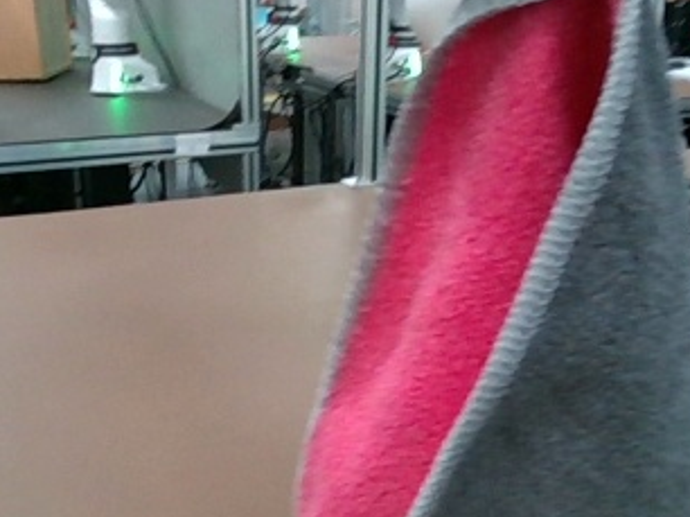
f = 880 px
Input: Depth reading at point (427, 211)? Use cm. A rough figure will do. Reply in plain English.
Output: I'd estimate 21 centimeters.
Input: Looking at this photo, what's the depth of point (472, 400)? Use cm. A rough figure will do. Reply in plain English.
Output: Somewhere near 18 centimeters.
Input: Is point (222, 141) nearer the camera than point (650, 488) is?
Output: No.
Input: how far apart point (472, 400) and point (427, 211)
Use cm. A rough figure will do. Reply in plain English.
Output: I get 5 centimeters.
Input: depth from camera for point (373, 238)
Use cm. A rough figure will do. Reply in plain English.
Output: The depth is 22 centimeters.
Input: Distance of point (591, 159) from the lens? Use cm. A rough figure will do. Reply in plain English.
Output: Depth: 17 centimeters.
